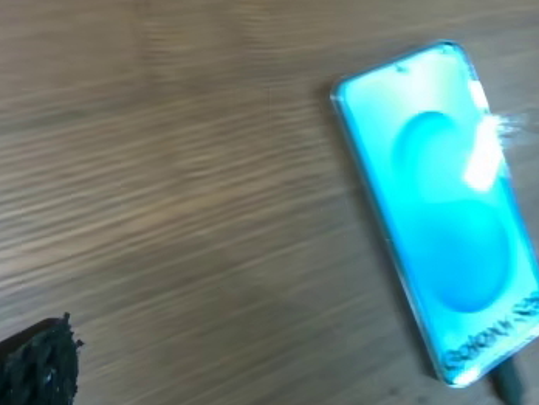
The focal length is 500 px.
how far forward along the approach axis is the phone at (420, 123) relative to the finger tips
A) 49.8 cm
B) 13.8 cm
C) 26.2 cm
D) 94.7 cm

B) 13.8 cm

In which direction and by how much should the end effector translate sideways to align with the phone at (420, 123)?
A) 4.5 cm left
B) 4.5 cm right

B) 4.5 cm right

